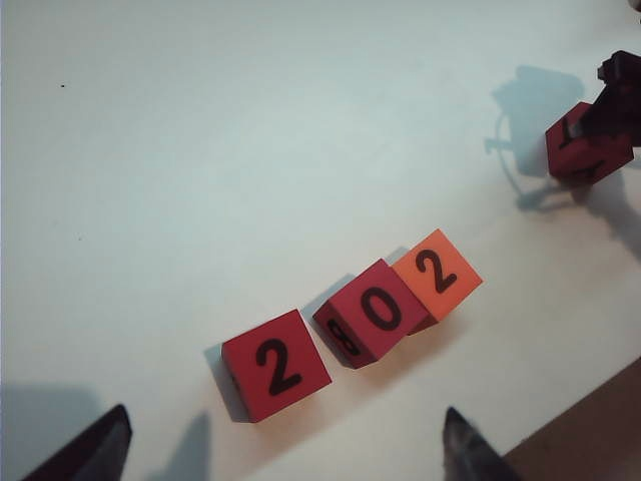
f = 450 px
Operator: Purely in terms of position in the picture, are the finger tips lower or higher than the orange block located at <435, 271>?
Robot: In the picture, the finger tips appear lower than the orange block located at <435, 271>.
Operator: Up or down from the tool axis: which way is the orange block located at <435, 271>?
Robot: To aim directly at the orange block located at <435, 271>, the end effector must shift, in its own frame, down.
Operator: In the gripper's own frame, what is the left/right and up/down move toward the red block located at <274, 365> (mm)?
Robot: Aligning the claw with the red block located at <274, 365> in the tool frame takes 25 mm to the left and 118 mm down.
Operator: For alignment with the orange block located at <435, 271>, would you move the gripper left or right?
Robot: Pretty sure it's right.
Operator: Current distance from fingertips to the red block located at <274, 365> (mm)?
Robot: The red block located at <274, 365> is 184 mm away.
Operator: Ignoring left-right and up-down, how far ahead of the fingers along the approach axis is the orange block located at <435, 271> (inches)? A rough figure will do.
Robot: About 8 in along the axis.
